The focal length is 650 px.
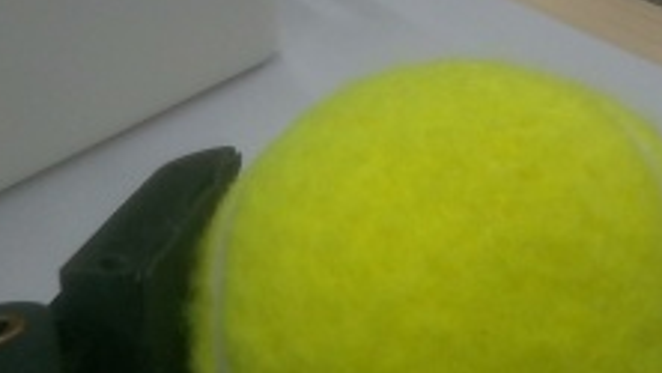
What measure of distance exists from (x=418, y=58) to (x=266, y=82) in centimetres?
8.0

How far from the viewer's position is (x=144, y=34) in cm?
27.4

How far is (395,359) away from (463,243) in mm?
10

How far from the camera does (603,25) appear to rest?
38.9cm

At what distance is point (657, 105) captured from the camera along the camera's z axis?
0.301 m

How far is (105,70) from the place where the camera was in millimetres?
273

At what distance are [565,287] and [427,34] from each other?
0.316 m

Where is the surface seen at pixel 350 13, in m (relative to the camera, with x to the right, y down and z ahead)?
(0.012, -0.099, 0.367)

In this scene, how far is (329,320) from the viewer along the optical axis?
0.053m

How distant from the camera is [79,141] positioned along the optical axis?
11.21 inches

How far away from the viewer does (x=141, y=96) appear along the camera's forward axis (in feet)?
0.958

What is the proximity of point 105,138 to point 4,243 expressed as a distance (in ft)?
0.196

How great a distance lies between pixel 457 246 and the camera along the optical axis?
0.167ft

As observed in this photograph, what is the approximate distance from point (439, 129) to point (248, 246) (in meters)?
0.020

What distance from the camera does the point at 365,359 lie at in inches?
2.03

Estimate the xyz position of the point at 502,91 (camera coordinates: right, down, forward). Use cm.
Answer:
(1.6, -0.9, 5.9)

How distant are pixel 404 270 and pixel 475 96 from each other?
1.8 cm

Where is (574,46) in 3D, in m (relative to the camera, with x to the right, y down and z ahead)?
(0.133, -0.076, 0.338)
